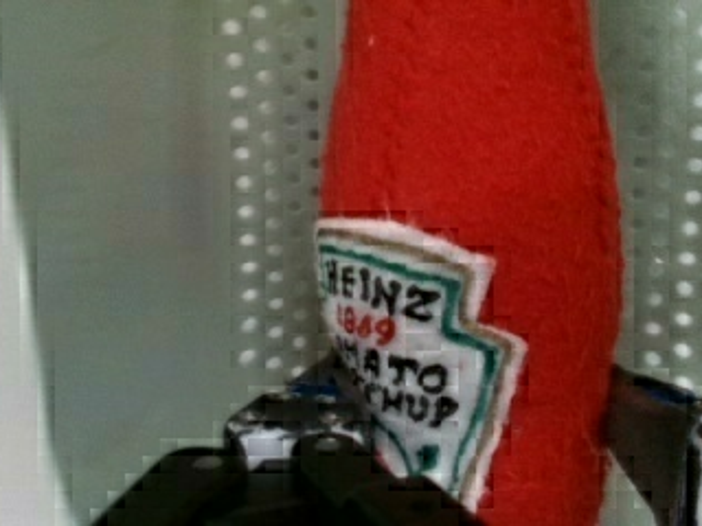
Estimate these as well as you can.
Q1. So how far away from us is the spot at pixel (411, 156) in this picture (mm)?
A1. 124 mm.

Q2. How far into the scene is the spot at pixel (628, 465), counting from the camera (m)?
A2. 0.144 m.

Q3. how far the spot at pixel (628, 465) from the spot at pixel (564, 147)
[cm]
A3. 6.9 cm.

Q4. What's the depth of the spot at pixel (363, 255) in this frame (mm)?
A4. 129 mm.

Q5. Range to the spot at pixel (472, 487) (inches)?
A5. 5.5 in.

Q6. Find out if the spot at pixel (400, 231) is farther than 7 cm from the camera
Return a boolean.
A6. True

